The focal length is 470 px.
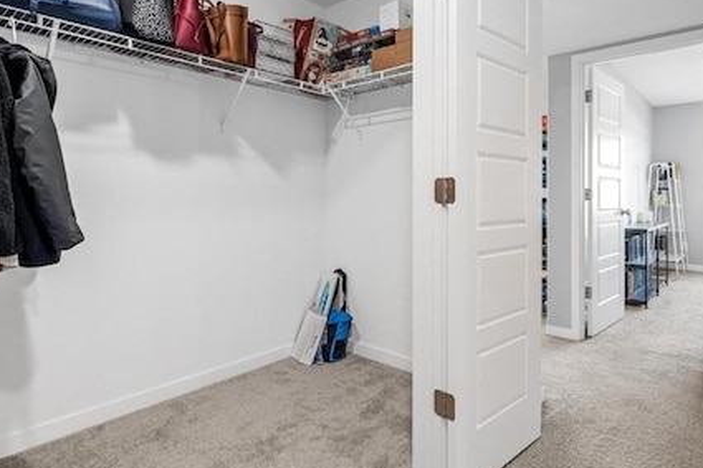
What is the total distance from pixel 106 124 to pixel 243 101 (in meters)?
0.77

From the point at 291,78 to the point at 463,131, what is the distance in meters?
1.40

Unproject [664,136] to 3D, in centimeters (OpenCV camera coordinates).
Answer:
(474, -148, 657)

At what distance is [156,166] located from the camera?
8.19 feet

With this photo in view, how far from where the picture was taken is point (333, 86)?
2.80 m

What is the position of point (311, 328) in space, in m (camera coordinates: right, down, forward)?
(-0.24, 0.59, 3.09)

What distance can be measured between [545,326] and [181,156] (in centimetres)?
296

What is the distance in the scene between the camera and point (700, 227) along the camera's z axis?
638cm

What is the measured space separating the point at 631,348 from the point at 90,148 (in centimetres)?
355

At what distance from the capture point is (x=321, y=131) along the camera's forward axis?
10.7 feet

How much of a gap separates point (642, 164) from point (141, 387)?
6711mm

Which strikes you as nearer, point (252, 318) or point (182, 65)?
point (182, 65)

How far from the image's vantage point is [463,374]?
166cm

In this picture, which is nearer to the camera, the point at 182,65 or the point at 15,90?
the point at 15,90

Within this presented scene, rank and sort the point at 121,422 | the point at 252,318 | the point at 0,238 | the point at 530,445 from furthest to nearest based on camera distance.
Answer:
the point at 252,318, the point at 121,422, the point at 530,445, the point at 0,238

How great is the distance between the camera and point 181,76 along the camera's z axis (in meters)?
2.54

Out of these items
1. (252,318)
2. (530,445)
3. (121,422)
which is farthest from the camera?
(252,318)

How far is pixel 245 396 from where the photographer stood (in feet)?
8.59

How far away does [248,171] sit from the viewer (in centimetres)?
289

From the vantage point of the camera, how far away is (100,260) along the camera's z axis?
235 centimetres

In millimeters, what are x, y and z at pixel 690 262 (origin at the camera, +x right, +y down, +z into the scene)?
(4985, 408, 6472)

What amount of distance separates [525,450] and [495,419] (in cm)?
32
